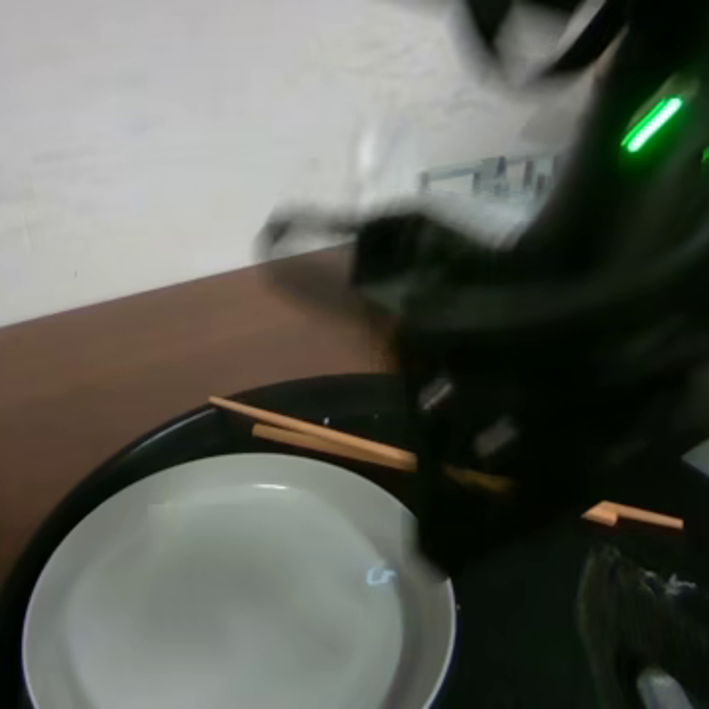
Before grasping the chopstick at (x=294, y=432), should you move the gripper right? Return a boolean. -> true
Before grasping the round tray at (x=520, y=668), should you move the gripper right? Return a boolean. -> true
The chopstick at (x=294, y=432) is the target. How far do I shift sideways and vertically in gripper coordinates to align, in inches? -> 0.5 in right / 5.7 in down
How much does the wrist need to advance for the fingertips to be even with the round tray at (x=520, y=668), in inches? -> 4.3 in
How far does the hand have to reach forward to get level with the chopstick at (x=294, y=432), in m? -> 0.266 m
